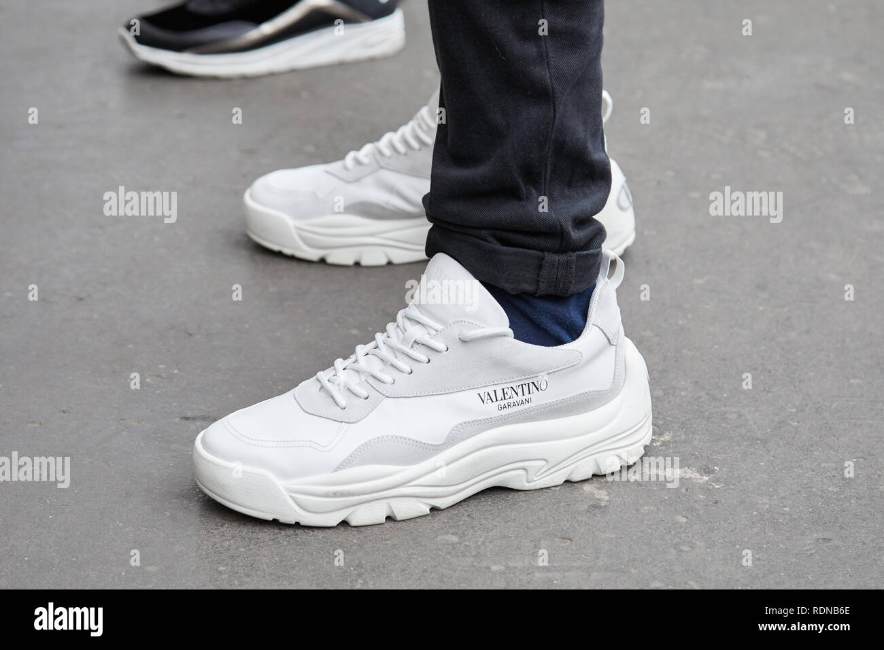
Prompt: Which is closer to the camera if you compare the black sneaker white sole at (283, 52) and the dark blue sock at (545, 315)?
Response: the dark blue sock

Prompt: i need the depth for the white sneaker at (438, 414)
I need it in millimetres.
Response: ~965 millimetres

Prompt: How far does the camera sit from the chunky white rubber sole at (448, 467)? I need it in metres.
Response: ~0.966 metres

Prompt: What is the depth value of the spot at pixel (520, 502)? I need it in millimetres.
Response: ~984 millimetres

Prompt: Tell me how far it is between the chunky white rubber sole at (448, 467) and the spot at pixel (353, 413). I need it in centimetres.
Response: ~6.8 centimetres

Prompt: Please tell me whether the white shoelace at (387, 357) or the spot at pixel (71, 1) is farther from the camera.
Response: the spot at pixel (71, 1)

